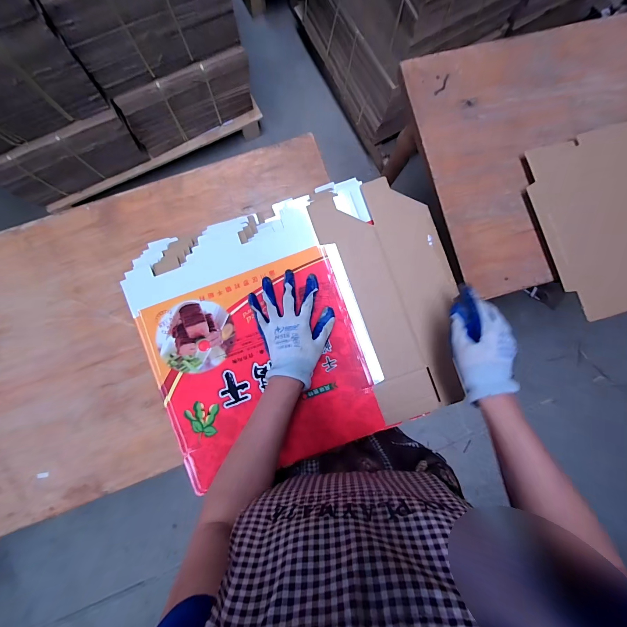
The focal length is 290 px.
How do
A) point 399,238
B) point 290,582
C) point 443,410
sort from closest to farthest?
point 290,582 < point 399,238 < point 443,410

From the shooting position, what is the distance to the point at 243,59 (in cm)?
107.4

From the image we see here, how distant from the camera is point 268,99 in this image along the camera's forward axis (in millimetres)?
1357

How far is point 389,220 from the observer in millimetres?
506

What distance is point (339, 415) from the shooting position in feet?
1.666

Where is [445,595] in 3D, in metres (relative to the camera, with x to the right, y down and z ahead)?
(0.092, 0.197, 0.201)

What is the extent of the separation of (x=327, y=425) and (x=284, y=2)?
1.937 meters

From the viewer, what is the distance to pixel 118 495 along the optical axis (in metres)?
1.355

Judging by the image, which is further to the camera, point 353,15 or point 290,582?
point 353,15

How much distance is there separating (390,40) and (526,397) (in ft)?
5.973

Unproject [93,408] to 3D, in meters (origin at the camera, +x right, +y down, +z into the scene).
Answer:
(-0.464, 0.200, 0.610)

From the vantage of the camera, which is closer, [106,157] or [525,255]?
[525,255]

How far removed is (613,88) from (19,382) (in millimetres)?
1509

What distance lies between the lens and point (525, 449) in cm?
36.1

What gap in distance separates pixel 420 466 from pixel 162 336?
511 millimetres

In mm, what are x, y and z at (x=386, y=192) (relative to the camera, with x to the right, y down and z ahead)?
(127, -210, 501)

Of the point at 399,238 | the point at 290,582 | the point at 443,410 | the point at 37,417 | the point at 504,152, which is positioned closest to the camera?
the point at 290,582

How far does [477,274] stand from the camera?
2.183 ft

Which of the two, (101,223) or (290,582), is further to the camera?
(101,223)

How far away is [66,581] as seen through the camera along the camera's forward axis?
125.1 cm

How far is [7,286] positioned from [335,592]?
0.816 m

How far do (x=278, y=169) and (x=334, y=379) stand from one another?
0.475m

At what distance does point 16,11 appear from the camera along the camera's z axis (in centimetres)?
70.2
